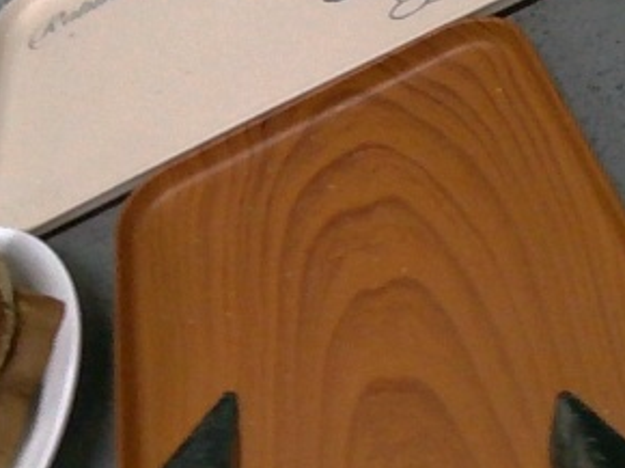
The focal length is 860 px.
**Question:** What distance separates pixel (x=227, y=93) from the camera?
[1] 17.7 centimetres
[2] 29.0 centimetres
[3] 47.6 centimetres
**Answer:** 3

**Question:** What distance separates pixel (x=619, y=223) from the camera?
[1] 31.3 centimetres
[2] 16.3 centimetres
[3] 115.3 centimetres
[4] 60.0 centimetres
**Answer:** 1

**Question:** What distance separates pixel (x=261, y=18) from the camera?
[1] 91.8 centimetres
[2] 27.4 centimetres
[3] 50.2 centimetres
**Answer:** 3

